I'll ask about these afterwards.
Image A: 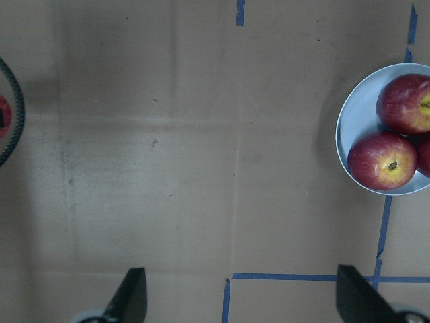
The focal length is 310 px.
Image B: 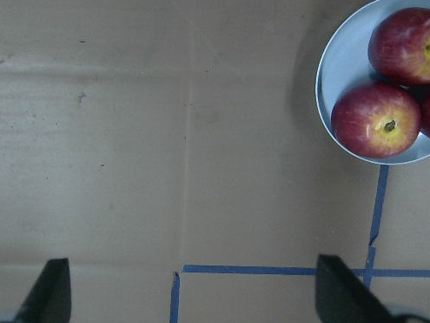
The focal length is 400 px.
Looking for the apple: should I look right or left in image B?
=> right
